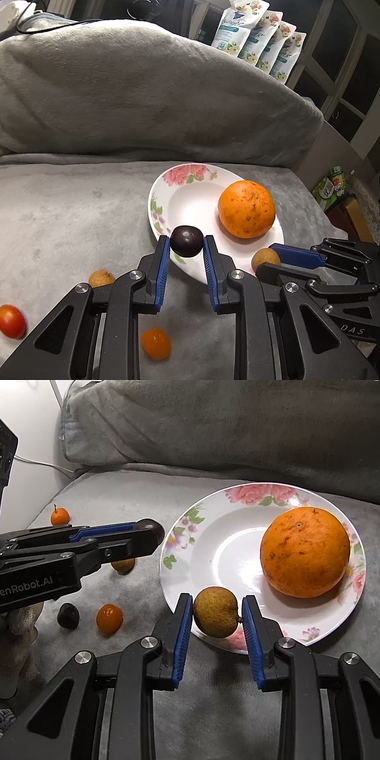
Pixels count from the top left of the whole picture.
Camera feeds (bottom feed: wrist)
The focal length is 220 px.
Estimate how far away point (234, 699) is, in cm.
12.7
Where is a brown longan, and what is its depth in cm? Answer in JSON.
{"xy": [216, 612], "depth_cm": 11.2}
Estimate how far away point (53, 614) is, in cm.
20.1
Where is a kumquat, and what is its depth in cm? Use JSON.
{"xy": [109, 617], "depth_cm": 17.6}
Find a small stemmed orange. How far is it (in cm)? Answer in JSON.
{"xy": [60, 515], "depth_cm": 31.2}
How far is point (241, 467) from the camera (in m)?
0.297
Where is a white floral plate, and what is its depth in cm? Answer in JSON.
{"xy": [231, 555], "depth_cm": 21.4}
